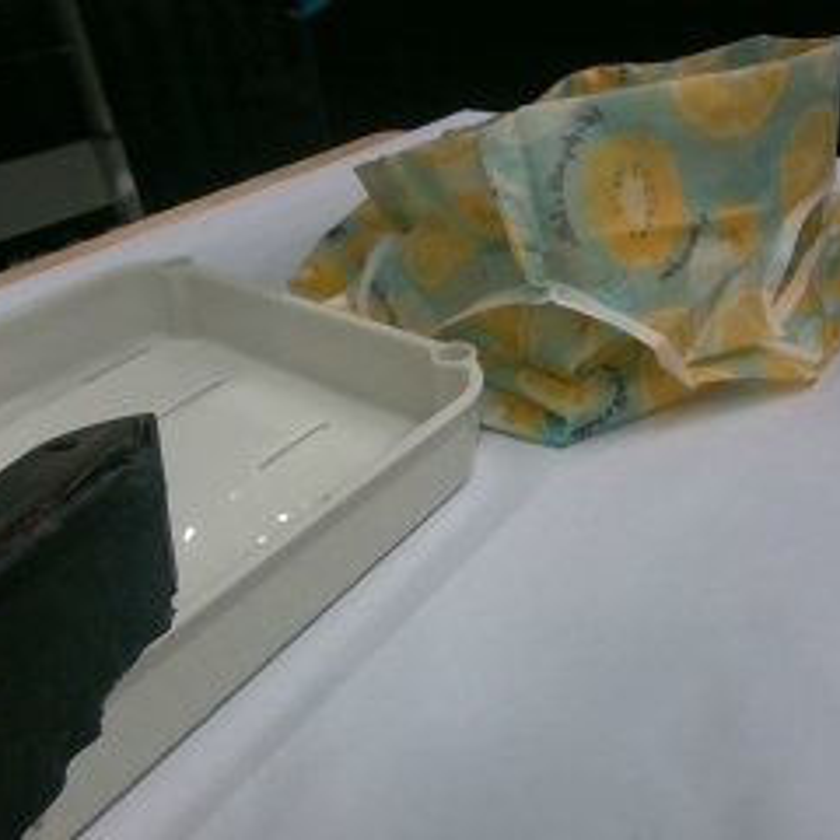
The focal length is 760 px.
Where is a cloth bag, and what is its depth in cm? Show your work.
Location: (617, 236)
Edge pixels: (550, 94), (636, 418)
Size in pixels = sqrt((636 - 550)**2 + (418 - 94)**2) = 335 px
Physical size ~ 12.2 cm
Depth = focal length * physical size / size in pixels = 760 * 12.2 / 335 = 27.7 cm
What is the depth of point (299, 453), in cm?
28.9
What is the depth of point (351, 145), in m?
0.70
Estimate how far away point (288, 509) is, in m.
0.26
